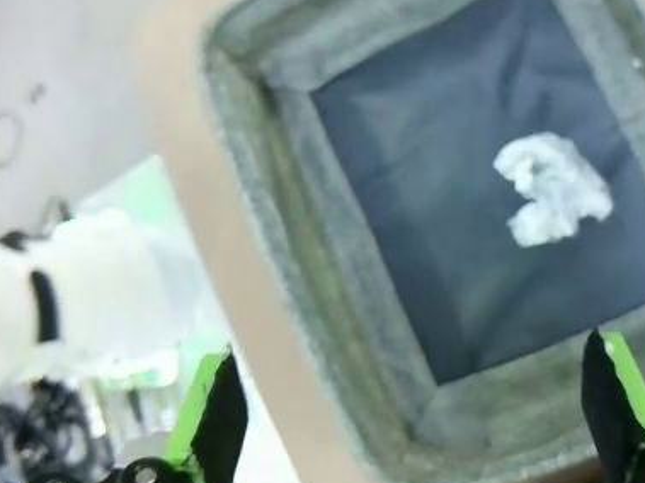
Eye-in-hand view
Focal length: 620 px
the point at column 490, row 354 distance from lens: 35.2 centimeters.
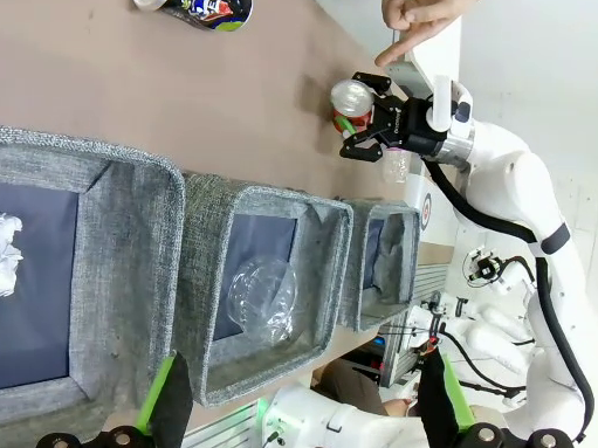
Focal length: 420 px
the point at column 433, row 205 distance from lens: 210.8 centimeters.
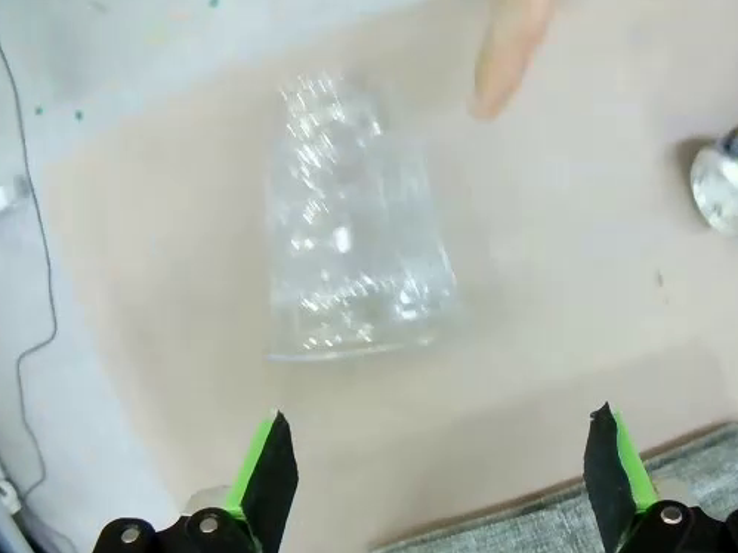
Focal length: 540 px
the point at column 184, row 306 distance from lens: 28.3 centimeters.
